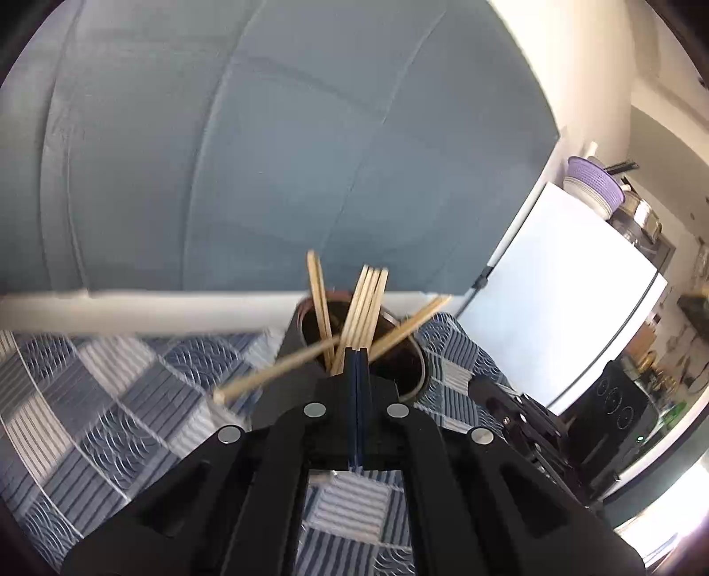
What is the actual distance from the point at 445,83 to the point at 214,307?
1.522 ft

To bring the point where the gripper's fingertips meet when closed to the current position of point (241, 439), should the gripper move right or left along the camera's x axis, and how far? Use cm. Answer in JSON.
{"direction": "left", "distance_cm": 3.1}

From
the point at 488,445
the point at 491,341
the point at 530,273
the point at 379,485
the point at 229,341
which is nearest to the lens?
the point at 488,445

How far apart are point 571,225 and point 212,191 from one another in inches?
34.75

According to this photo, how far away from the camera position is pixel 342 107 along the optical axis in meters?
0.267

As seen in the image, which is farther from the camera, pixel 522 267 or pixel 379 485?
pixel 522 267

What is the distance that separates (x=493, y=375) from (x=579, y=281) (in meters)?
0.426

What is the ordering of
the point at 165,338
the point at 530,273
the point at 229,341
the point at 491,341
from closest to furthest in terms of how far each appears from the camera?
the point at 165,338
the point at 229,341
the point at 530,273
the point at 491,341

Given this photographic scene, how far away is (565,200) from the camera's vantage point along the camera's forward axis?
24.24 inches

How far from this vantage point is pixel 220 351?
0.968ft

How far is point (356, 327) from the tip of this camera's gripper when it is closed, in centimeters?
8.0

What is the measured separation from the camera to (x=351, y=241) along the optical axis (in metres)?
0.425

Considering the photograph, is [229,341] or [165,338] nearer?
[165,338]

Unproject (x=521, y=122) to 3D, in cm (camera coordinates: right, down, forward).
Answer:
(36.5, -36.0, 42.7)

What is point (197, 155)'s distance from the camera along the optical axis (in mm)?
223

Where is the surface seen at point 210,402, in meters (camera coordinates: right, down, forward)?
(-0.148, 0.119, 0.238)

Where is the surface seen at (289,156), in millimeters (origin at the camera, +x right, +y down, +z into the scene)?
(-73, -150, 281)

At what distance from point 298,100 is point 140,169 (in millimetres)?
180

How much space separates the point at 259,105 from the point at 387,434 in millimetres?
294

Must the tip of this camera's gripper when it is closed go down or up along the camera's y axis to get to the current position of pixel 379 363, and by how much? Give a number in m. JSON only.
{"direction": "down", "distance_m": 0.028}

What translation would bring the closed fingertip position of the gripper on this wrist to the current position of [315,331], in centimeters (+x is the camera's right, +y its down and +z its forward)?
(-2.8, -0.3, 6.8)

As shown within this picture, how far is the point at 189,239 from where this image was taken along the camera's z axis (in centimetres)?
28.0

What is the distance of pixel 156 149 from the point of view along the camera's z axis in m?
0.192

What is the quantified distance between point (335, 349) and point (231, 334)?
0.602 ft

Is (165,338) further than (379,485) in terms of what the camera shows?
Yes

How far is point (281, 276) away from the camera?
399 millimetres

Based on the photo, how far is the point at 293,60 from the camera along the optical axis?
202mm
